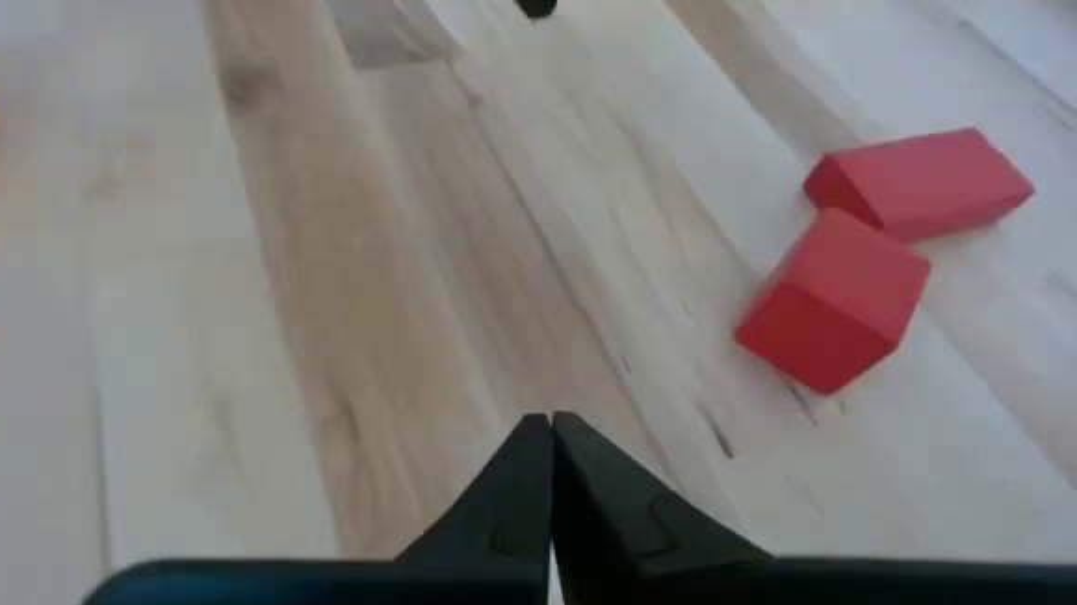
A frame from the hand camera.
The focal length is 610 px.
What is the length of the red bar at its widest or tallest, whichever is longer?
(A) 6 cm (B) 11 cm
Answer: A
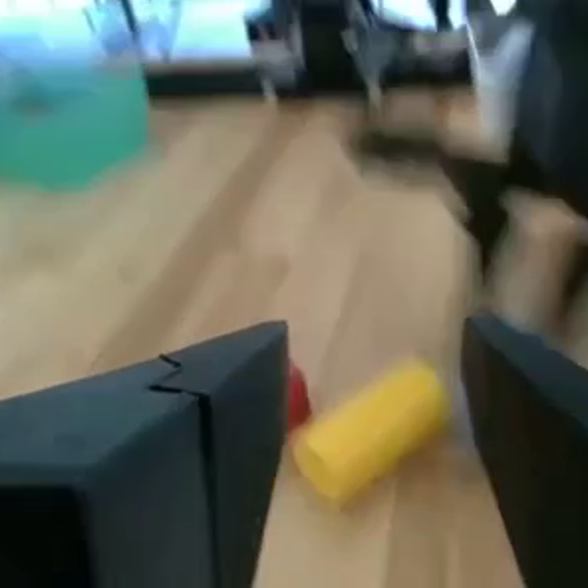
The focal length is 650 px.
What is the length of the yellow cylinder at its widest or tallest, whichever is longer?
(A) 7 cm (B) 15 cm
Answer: A
